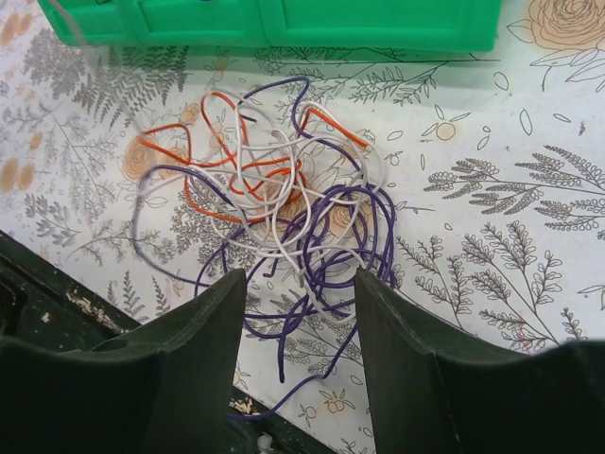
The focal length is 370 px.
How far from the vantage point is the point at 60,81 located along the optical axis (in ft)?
1.257

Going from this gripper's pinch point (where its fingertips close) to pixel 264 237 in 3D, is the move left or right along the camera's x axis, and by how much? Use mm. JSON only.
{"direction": "left", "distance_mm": 22}

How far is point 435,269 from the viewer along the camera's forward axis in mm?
175

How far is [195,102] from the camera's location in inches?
10.89

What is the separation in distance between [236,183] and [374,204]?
96mm

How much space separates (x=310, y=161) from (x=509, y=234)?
11.2 cm

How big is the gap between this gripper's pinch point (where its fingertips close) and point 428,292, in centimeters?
6.6

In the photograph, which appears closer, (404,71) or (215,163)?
(404,71)

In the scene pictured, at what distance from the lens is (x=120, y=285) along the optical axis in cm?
27.8

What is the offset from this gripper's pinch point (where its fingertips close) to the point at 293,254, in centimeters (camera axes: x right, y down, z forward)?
(-0.4, -0.6, 6.1)

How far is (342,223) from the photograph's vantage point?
0.202m

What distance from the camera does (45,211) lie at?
34.8cm

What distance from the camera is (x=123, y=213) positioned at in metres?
0.293

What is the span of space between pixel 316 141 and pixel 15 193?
1.141 feet

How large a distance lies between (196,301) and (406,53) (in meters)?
0.175

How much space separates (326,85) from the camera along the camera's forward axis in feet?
0.735

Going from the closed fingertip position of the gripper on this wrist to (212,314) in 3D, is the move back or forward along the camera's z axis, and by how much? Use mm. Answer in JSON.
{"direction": "back", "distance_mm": 53}

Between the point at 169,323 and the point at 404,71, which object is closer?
the point at 169,323

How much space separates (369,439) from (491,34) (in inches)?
7.36

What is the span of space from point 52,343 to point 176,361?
1.038 feet

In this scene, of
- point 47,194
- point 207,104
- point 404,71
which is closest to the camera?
point 404,71

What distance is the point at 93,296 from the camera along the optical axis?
318 mm

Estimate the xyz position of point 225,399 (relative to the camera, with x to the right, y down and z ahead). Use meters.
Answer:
(-0.023, 0.051, 0.112)

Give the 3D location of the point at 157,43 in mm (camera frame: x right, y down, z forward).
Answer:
(-105, -135, 266)

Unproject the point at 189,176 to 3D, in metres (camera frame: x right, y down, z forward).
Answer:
(-0.081, -0.039, 0.265)

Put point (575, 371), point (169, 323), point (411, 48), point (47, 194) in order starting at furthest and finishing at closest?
point (47, 194) → point (411, 48) → point (169, 323) → point (575, 371)

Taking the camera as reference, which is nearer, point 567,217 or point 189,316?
point 189,316
